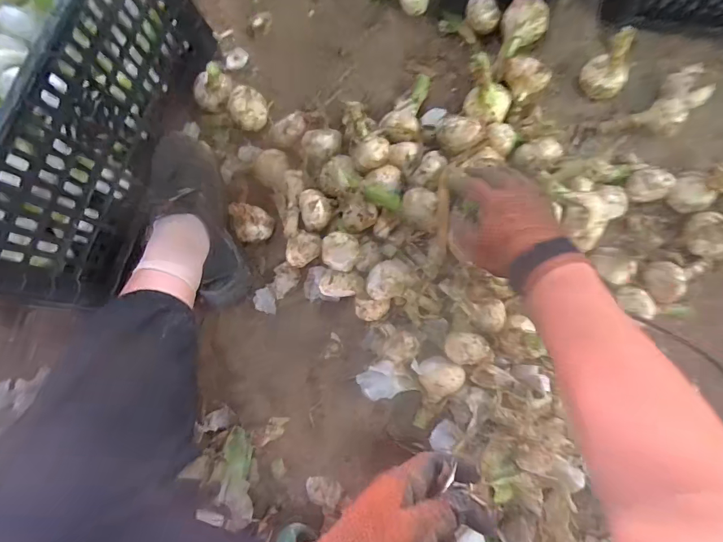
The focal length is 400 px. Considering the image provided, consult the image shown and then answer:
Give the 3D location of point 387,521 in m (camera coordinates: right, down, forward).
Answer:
(0.016, 0.157, 0.249)

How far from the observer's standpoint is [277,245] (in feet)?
1.89

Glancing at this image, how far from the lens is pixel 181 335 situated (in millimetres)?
396

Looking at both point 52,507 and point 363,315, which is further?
point 363,315

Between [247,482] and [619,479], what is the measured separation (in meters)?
0.45

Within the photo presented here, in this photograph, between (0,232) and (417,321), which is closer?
(0,232)

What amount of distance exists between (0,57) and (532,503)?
2.622 ft

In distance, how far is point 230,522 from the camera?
1.633 ft

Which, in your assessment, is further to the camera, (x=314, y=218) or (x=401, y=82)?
(x=401, y=82)

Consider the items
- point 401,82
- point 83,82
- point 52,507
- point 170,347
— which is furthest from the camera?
point 401,82

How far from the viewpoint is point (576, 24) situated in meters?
0.60

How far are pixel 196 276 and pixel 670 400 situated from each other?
465 mm

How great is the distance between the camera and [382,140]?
1.665 ft

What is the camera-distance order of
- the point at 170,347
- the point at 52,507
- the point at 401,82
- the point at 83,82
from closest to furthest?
the point at 52,507 < the point at 170,347 < the point at 83,82 < the point at 401,82

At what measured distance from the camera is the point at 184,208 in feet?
1.65

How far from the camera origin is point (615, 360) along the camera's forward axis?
27.1 cm

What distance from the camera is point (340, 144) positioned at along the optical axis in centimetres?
53.7

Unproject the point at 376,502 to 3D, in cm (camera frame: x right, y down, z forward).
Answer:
(1.0, 15.1, 26.0)

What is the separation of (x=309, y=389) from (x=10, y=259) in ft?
1.21

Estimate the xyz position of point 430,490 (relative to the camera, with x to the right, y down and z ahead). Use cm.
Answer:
(5.0, 15.9, 28.7)

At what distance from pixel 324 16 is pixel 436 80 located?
21.4cm

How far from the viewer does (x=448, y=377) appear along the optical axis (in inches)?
19.15

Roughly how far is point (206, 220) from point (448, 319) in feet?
1.12
